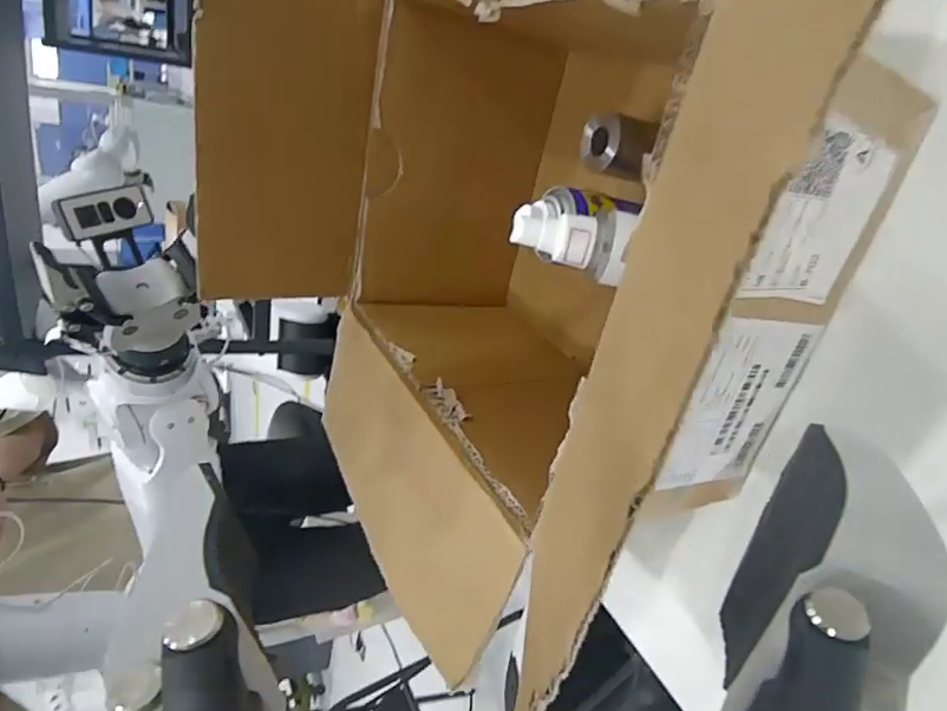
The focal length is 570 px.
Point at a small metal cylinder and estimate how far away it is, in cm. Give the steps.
Pixel: (613, 141)
Edges: (608, 172), (626, 116)
Span in the image = √((626 − 608)² + (172 − 116)²) = 59 px
Actual span ≈ 3.6 cm
Depth = focal length × actual span ÷ span in the image = 570 × 3.6 ÷ 59 = 34.8 cm
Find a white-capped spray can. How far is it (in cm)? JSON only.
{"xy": [572, 234], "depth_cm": 34.0}
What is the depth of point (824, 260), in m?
0.276
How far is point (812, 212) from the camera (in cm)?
25.1
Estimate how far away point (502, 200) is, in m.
0.506
